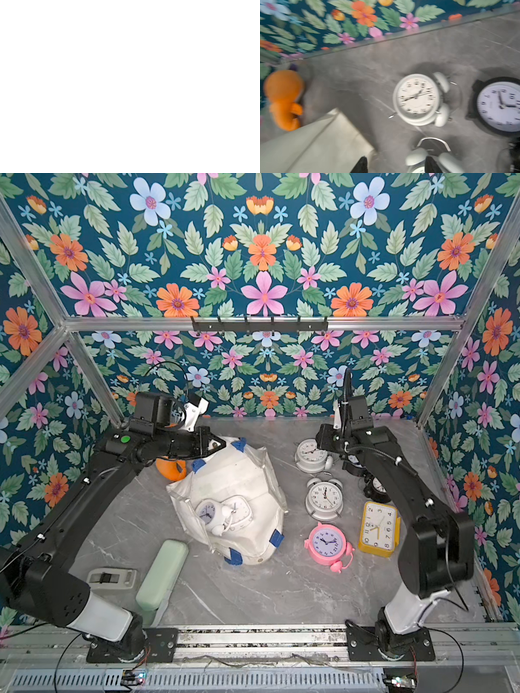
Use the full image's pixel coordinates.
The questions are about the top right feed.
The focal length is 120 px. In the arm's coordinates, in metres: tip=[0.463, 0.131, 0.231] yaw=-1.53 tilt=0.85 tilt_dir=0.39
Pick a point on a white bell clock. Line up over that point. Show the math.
White bell clock: pixel (417, 98)
Where the gripper would land: (426, 146)
Gap right in the picture ≈ -0.006 m
Gap up in the picture ≈ 0.095 m
Picture right, in the arm's axes = (cos(yaw), sin(yaw)) = (cos(-1.53), sin(-1.53)) = (0.041, -0.999)
Picture up, in the arm's axes = (-sin(yaw), cos(yaw)) = (0.999, 0.041)
Move = gap right · picture right + gap up · picture up = -0.006 · (0.041, -0.999) + 0.095 · (0.999, 0.041) = (0.095, 0.010) m
Target = tip + move = (0.463, 0.131) + (0.095, 0.010) = (0.558, 0.141) m
Length of the move = √(0.095² + 0.010²) = 0.096 m
Lined up before the move (within 0.02 m)? 0.096 ≥ 0.02, so no
